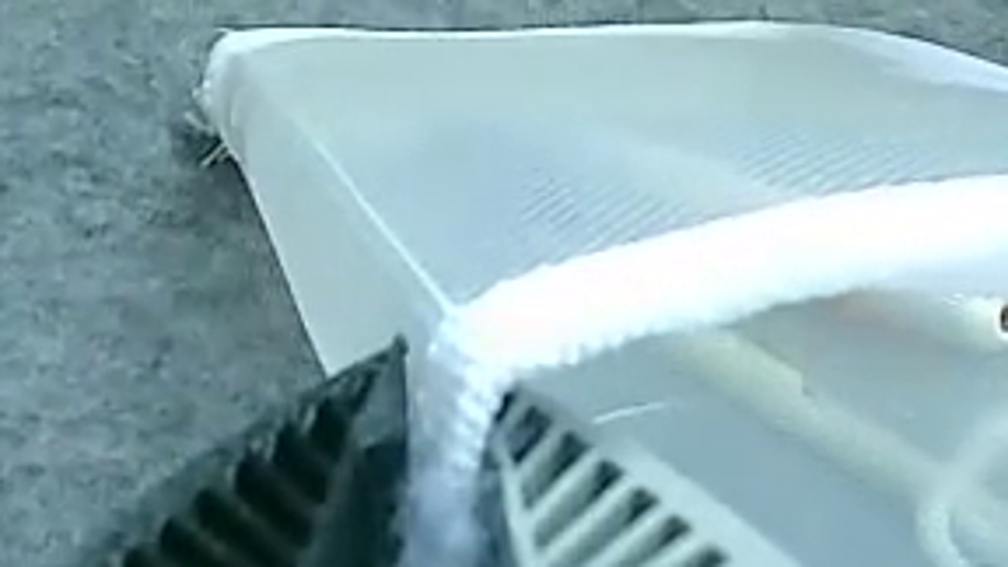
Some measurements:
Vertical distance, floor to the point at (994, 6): 0.0 cm.
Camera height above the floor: 30.4 cm.
